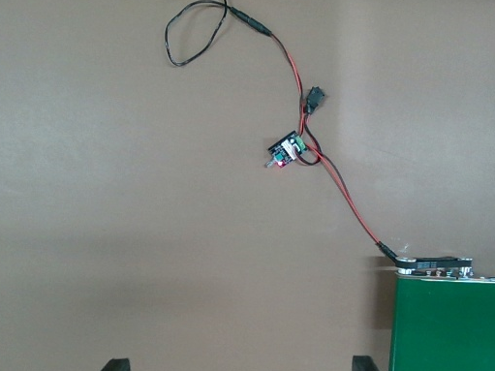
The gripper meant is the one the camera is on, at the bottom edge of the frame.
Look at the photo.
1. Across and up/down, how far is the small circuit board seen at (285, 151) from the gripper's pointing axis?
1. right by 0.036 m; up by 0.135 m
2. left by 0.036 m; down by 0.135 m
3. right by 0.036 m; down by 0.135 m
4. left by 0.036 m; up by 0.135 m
1
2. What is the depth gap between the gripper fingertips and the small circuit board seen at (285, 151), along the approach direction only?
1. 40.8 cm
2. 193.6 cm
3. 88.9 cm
1
